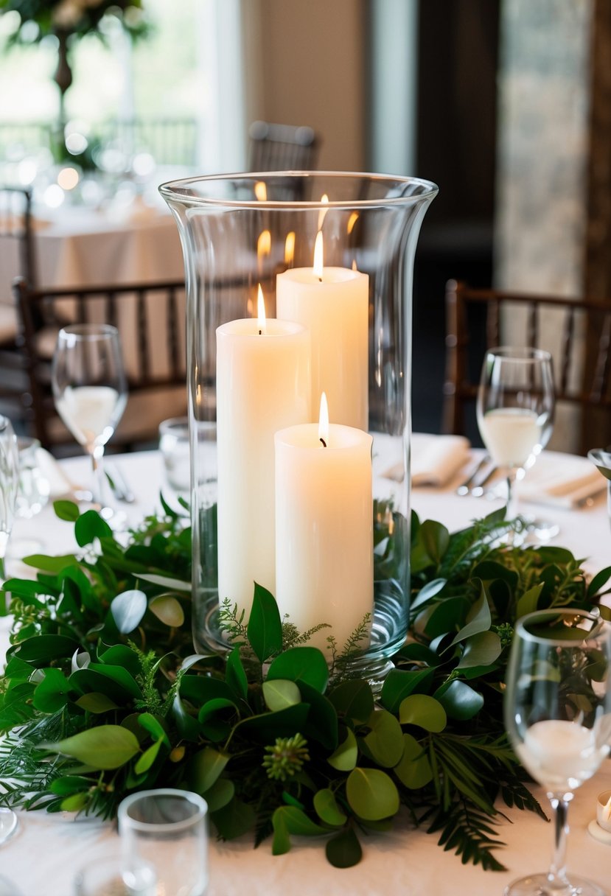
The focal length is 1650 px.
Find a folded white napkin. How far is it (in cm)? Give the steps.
Position in the image: (561, 480)
Opposite edges: (519, 485), (605, 478)
Apparent span = √((605 − 519)² + (485 − 478)²) = 86 px
True span ≈ 8.3 cm
Distance from the camera = focal length × true span / apparent span = 1650 × 8.3 / 86 = 159.2 cm
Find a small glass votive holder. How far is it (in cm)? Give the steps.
Position in the image: (30, 480)
Opposite edges: (28, 438), (32, 517)
Apparent span = √((32 − 28)² + (517 − 438)²) = 79 px
True span ≈ 7.6 cm
Distance from the camera = focal length × true span / apparent span = 1650 × 7.6 / 79 = 158.7 cm
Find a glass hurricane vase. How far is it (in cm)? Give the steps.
Position in the image: (270, 382)
Opposite edges: (292, 171), (332, 662)
Apparent span = √((332 − 292)² + (662 − 171)²) = 493 px
True span ≈ 33.5 cm
Distance from the camera = focal length × true span / apparent span = 1650 × 33.5 / 493 = 112.1 cm
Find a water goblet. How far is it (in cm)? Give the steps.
Position in the image: (90, 390)
Opposite edges: (84, 323), (106, 517)
Apparent span = √((106 − 84)² + (517 − 323)²) = 195 px
True span ≈ 18.8 cm
Distance from the camera = focal length × true span / apparent span = 1650 × 18.8 / 195 = 159.1 cm
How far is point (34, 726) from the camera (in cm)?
109.3
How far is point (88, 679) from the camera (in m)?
1.081
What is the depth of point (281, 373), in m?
1.103
